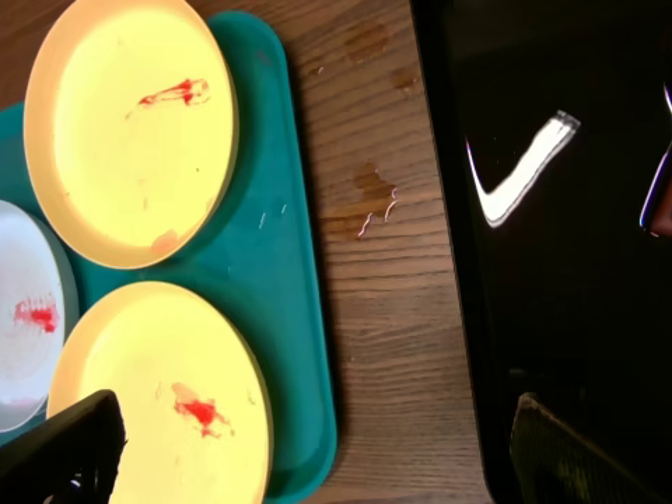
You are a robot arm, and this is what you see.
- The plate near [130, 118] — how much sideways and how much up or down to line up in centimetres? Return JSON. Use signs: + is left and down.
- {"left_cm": 13.0, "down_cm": -2.4}
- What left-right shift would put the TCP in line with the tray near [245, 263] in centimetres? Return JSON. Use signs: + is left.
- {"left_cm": 4.5}
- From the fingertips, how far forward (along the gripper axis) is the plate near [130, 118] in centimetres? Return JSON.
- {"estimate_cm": 25.2}
